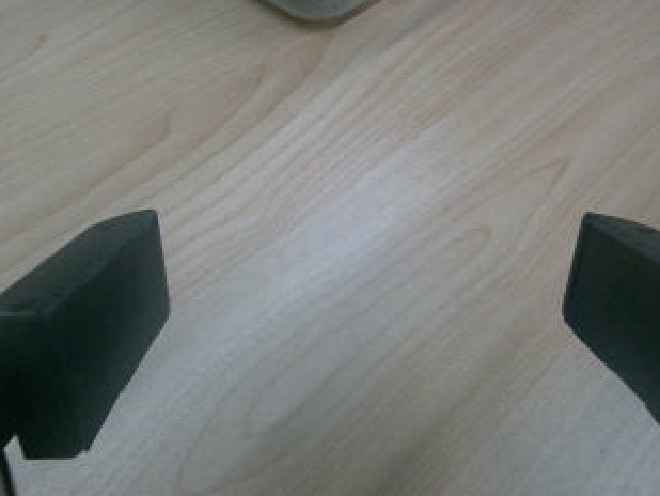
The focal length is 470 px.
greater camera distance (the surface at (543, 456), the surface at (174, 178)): the surface at (174, 178)
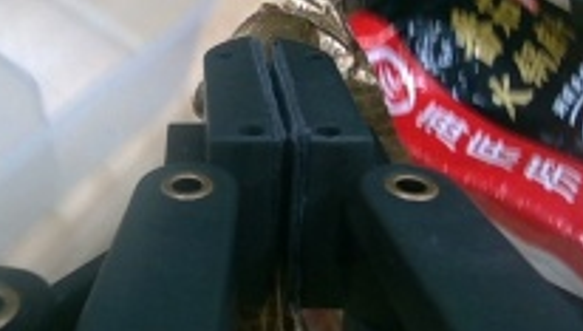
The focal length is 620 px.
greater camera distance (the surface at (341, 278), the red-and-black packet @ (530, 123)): the red-and-black packet @ (530, 123)
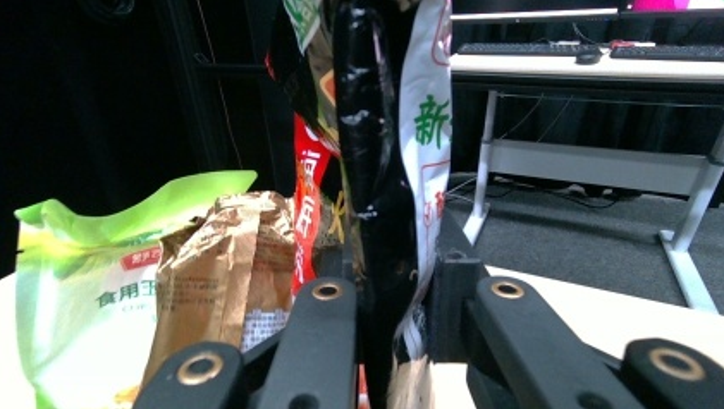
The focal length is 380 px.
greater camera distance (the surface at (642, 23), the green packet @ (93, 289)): the surface at (642, 23)
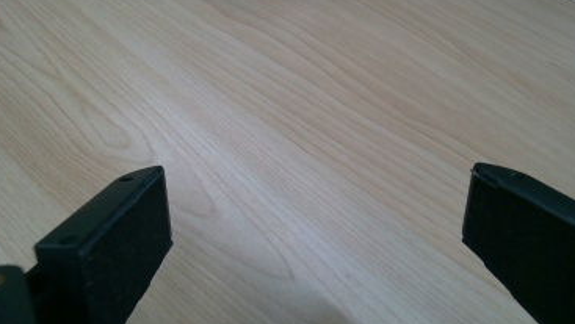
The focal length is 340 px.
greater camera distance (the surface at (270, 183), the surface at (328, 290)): the surface at (270, 183)
